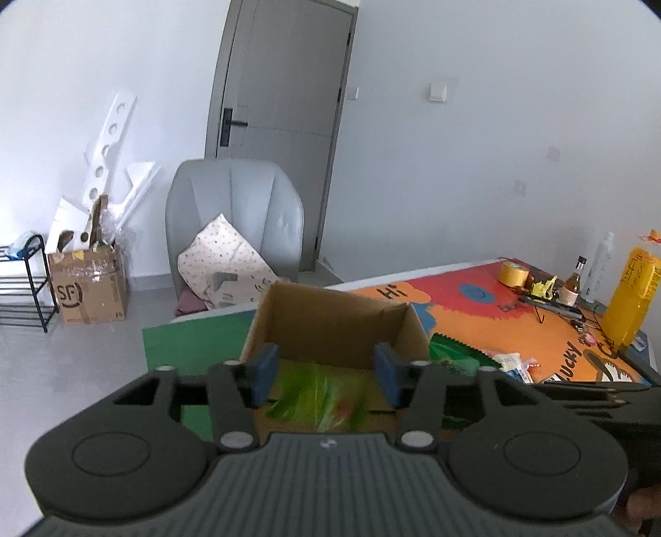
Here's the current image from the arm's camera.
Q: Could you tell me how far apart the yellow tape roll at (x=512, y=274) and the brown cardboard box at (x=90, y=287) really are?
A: 1771 mm
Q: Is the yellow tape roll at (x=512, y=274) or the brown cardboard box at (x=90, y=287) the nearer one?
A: the yellow tape roll
